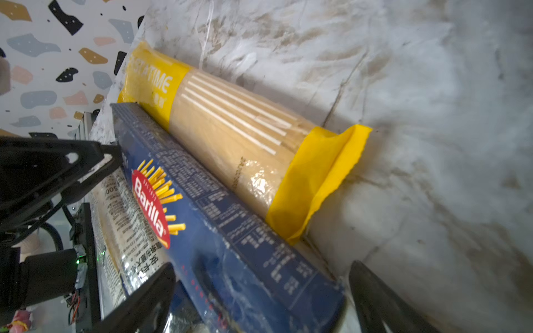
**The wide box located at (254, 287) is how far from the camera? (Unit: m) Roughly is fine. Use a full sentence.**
From where the picture was taken, the wide box is about 0.08 m away.

